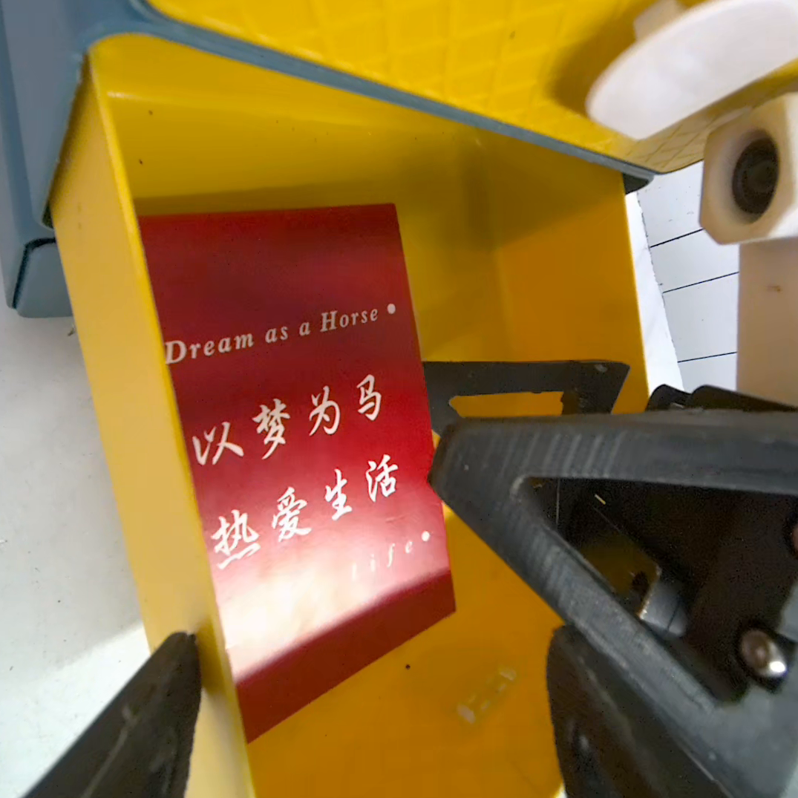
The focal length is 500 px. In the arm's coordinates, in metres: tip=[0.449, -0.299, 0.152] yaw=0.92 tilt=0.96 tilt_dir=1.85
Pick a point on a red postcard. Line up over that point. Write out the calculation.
Red postcard: pixel (294, 419)
Going straight down, the gripper lands at: (230, 603)
Offset right in the image ≈ 0.012 m
Offset up in the image ≈ 0.045 m
Image right, in the arm's axes = (cos(yaw), sin(yaw)) = (cos(0.92), sin(0.92)) = (0.606, 0.796)
Image up, in the arm's axes = (-sin(yaw), cos(yaw)) = (-0.796, 0.606)
Move = offset right * image right + offset up * image up = 0.012 * (0.606, 0.796) + 0.045 * (-0.796, 0.606) = (-0.029, 0.037) m
Goal = tip + move = (0.449, -0.299) + (-0.029, 0.037) = (0.420, -0.262) m
Length of the move = sqrt((-0.029)^2 + 0.037^2) = 0.047 m
Already lined up (within 0.02 m)? 0.047 >= 0.02, so no
